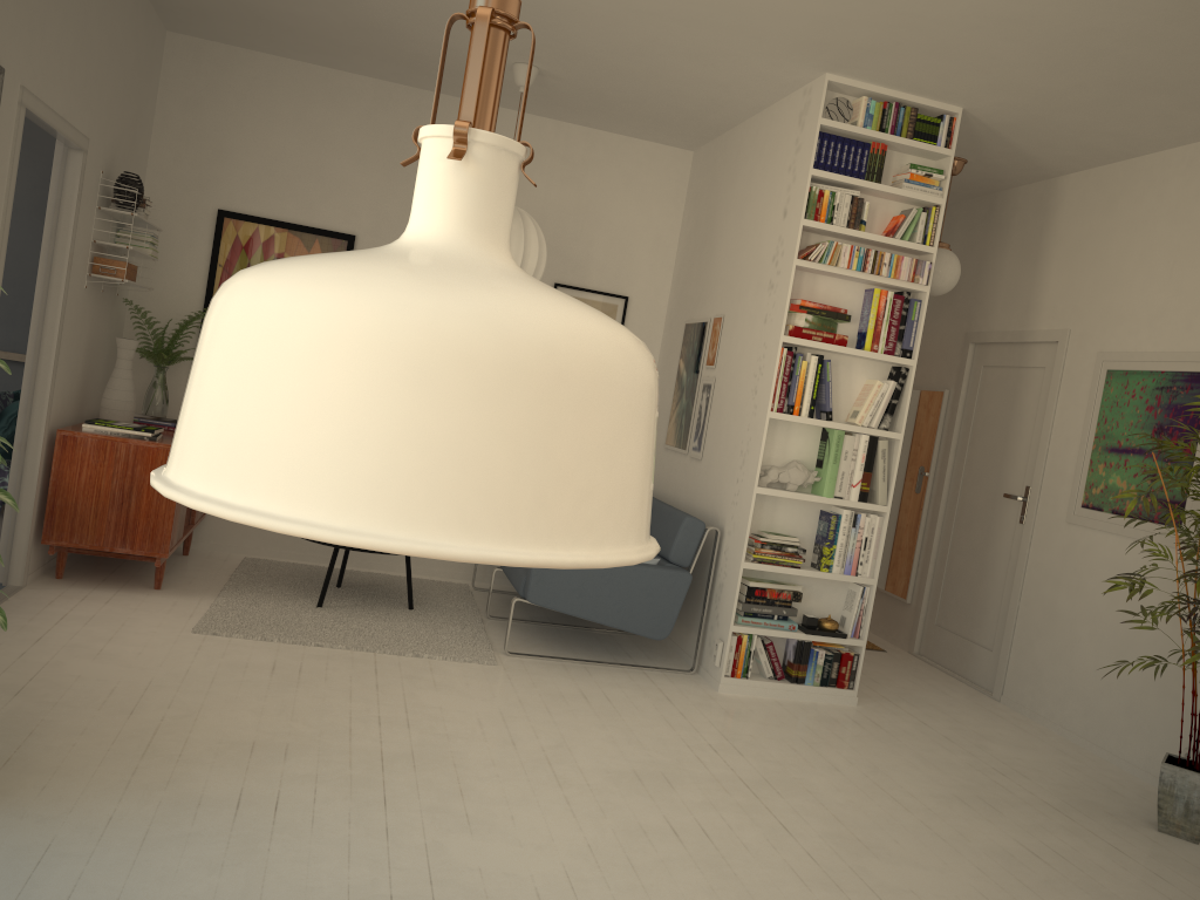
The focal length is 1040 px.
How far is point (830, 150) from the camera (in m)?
4.878
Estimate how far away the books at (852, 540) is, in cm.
505.7
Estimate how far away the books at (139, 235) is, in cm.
550.5
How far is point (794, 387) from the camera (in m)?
4.926
